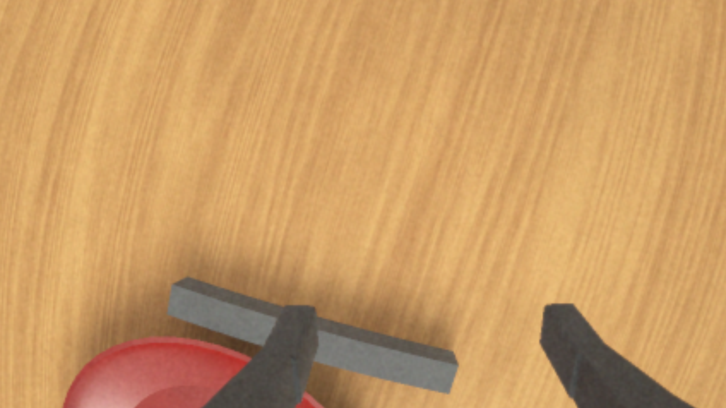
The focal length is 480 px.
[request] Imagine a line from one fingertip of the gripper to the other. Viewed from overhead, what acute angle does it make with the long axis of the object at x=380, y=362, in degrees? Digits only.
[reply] 15
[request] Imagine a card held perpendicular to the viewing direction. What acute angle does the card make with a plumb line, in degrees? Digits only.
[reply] 86
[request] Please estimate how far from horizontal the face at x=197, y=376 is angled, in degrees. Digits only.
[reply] 26
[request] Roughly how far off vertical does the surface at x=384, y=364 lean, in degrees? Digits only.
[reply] 90
